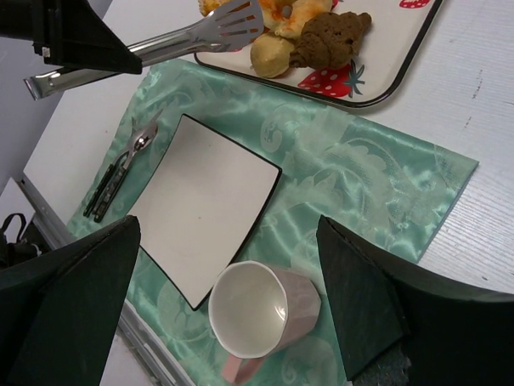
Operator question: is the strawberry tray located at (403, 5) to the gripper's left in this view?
no
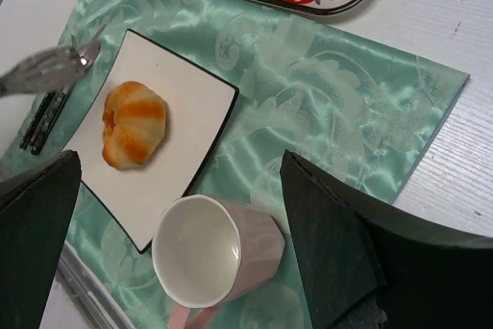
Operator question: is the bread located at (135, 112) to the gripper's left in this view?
yes
